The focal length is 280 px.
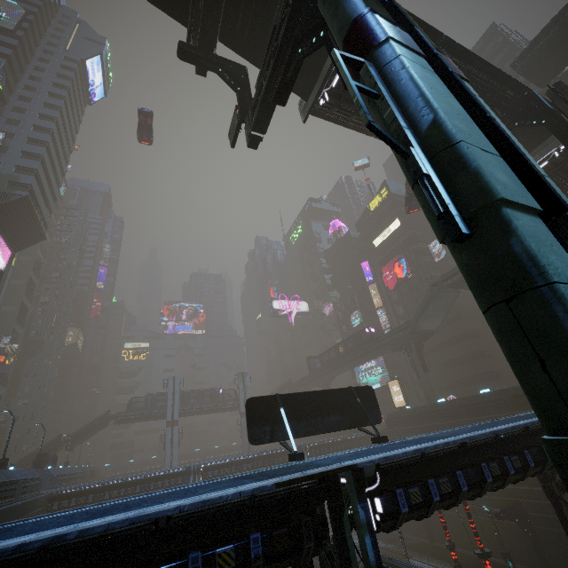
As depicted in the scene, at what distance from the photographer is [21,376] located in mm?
64812

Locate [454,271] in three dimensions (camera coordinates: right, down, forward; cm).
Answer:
(2032, -153, 3378)

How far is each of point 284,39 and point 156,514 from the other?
13.8 metres

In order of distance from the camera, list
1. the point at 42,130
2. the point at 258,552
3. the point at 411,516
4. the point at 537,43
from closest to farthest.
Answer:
the point at 258,552 → the point at 411,516 → the point at 537,43 → the point at 42,130

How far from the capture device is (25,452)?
59062 millimetres

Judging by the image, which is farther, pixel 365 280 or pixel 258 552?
pixel 365 280

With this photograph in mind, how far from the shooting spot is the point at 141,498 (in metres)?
8.30

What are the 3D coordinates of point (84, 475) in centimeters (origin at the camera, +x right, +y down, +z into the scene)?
(-3227, 3098, 4600)

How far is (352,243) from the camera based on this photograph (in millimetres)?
68000

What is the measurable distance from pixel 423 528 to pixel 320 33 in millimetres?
48256

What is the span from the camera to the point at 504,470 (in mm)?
10398

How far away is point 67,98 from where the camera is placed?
48625 mm

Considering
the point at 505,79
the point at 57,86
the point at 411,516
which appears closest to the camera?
the point at 411,516

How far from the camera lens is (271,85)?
1096 centimetres

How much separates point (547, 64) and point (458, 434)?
37.4m

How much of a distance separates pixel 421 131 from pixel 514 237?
69.7 inches

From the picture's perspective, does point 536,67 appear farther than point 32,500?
Yes

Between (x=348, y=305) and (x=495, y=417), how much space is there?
127 feet

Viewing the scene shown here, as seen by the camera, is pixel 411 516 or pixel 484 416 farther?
pixel 484 416

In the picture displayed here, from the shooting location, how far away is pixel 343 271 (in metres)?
70.4

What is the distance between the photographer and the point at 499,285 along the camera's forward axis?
2684 millimetres

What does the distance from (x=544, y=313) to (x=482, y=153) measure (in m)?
1.99

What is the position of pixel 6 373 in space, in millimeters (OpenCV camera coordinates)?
(-53040, 17058, 54312)
